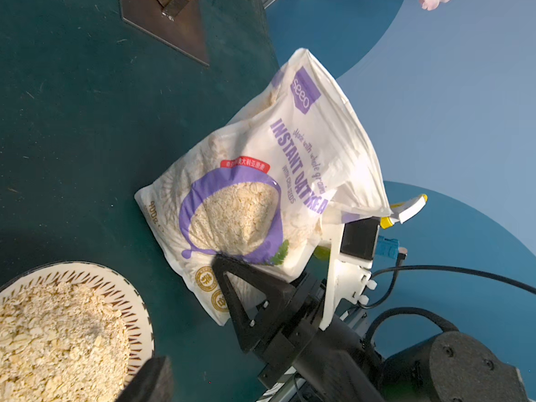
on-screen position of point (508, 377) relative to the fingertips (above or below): below
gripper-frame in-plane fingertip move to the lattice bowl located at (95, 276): left: 10.6 cm and down: 6.1 cm
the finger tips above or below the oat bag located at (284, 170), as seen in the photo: below
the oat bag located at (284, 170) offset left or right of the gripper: right: 2.6 cm
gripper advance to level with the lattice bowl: 10.0 cm
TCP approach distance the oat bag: 14.8 cm
